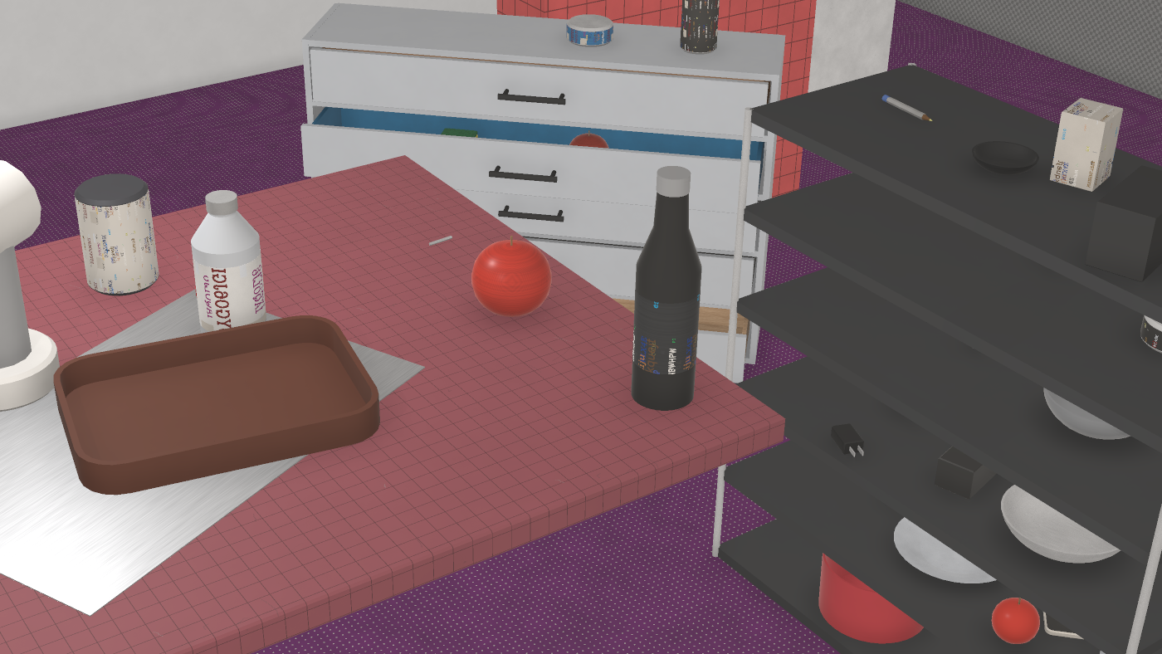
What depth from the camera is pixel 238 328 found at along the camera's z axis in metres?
1.590

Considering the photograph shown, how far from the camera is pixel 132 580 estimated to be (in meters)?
1.299

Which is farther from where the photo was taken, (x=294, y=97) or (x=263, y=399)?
(x=294, y=97)

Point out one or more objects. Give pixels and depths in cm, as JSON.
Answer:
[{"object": "can", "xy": [117, 234], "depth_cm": 167.0}]

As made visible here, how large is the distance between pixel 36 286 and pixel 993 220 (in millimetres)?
1093

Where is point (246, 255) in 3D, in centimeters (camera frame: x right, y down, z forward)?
(-32.3, -6.9, 157.9)

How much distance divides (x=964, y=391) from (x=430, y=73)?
1218mm

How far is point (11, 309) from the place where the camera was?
4.897 ft

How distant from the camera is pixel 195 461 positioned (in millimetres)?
1414

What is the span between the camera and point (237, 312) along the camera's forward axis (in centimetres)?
160.1

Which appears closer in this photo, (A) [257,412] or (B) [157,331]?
(A) [257,412]

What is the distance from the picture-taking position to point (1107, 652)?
1.972m

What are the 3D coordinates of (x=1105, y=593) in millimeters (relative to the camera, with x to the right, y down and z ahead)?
(659, 335, 2047)

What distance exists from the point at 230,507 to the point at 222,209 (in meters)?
0.322

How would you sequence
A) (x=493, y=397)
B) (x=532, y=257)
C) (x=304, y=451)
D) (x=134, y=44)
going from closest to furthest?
(x=304, y=451)
(x=493, y=397)
(x=532, y=257)
(x=134, y=44)

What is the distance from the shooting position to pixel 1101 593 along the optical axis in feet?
6.715

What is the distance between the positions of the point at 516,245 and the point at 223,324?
302mm

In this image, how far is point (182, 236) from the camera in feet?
6.005
